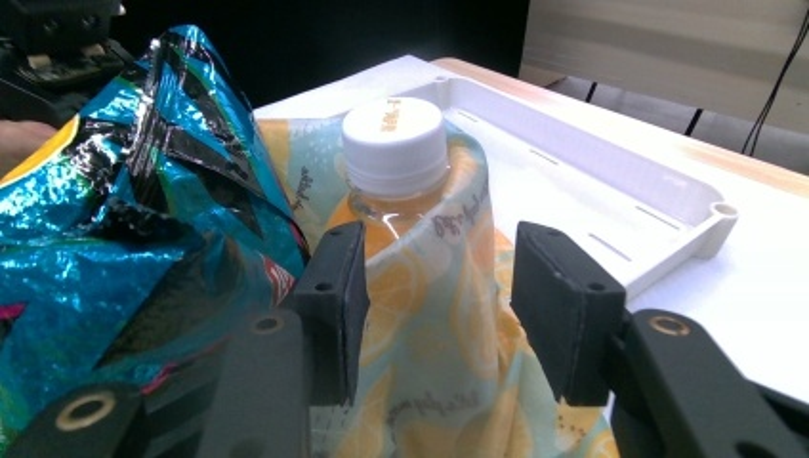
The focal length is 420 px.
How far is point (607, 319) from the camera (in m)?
0.071
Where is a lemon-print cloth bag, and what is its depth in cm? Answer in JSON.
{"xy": [435, 327], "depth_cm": 12.5}
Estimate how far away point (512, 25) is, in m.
1.357
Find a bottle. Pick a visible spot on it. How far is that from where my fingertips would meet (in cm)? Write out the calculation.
Where the fingertips would meet: at (436, 252), depth ≈ 11.2 cm
Bottle: at (378, 174), depth ≈ 10.6 cm
Forward = object depth - fingertip depth = 10.6 - 11.2 = -0.6 cm
Right of the fingertips ≈ -1.5 cm
Down from the fingertips ≈ -2.0 cm
Total distance = √(forward² + right² + down²) = √((-0.6)² + (-1.5)² + (-2.0)²) = 2.6 cm
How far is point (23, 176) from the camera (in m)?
0.094
